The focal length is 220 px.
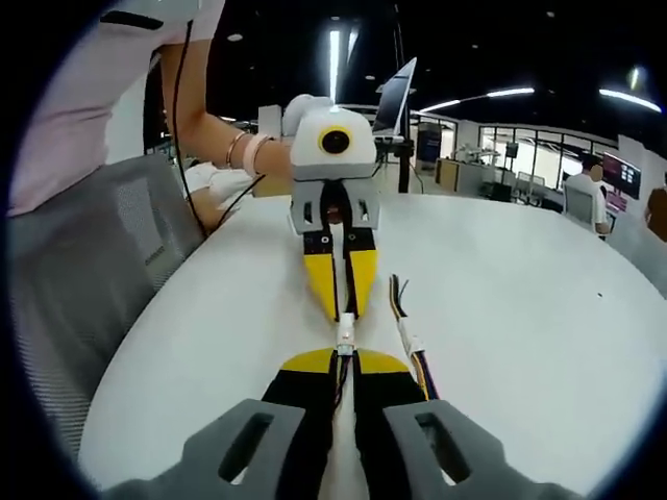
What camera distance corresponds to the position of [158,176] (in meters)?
0.226

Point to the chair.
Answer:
[94, 271]

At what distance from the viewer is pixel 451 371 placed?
11.8cm

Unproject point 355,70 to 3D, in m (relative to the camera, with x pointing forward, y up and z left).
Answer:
(3.187, 3.580, -0.309)

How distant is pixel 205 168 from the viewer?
780 mm

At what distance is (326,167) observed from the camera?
18.6 cm

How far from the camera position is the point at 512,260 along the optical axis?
0.812 ft

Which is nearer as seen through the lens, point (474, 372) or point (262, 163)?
point (474, 372)

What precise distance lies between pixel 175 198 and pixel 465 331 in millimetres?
395

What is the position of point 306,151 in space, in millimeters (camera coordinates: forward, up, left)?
(174, 88, 28)

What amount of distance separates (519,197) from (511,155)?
43.10 inches

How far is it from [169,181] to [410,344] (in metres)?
0.368

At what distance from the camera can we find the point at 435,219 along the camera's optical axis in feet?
1.276

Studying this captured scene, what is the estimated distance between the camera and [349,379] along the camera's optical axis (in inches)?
4.80

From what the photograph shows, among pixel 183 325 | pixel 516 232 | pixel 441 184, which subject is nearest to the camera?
pixel 183 325

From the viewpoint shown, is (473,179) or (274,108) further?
(274,108)

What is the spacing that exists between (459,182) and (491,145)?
2034mm

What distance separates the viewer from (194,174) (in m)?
0.738
